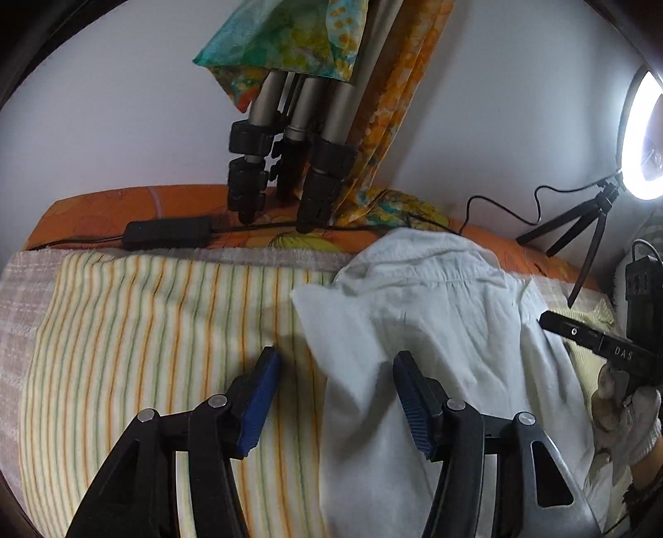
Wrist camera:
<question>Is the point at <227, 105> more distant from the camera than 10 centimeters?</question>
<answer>yes</answer>
